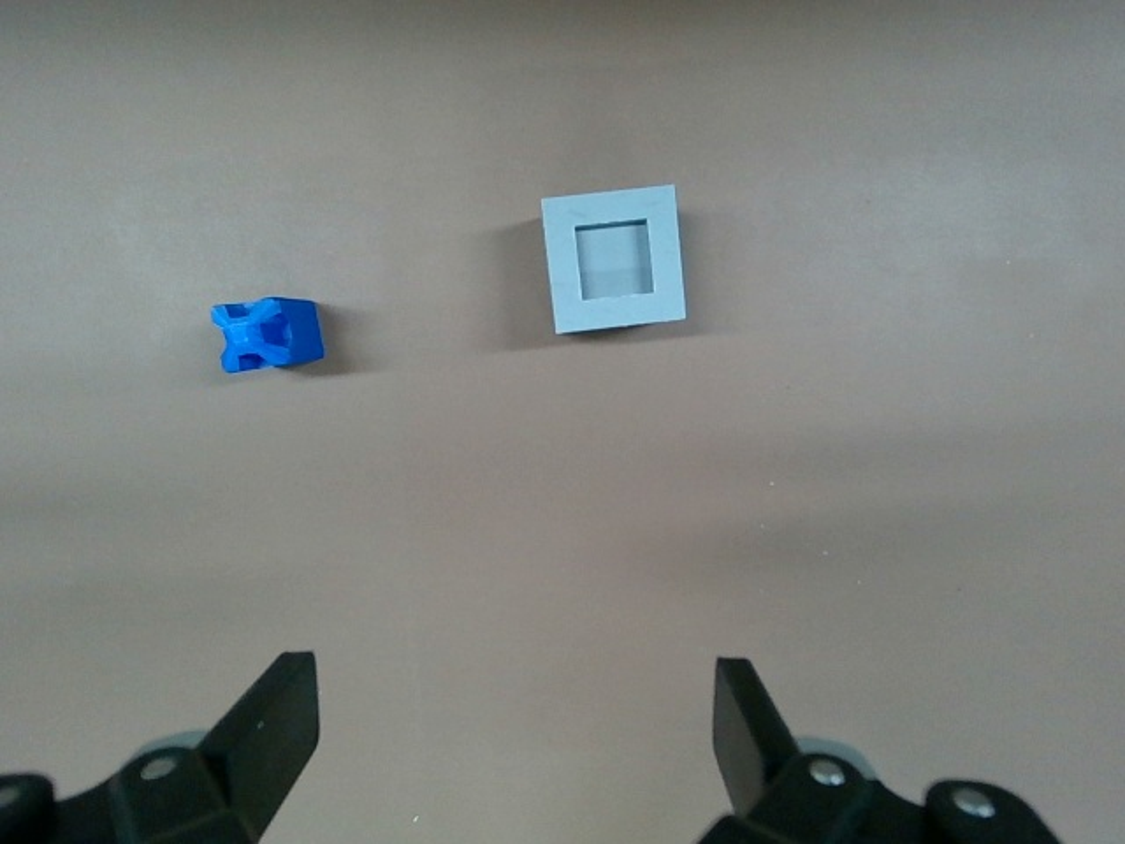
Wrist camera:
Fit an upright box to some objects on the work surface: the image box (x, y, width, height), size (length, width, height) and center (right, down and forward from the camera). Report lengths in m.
1. blue plastic block: [211, 297, 114, 76]; [0.056, 0.045, 0.084]; [-0.205, -0.063, 0.486] m

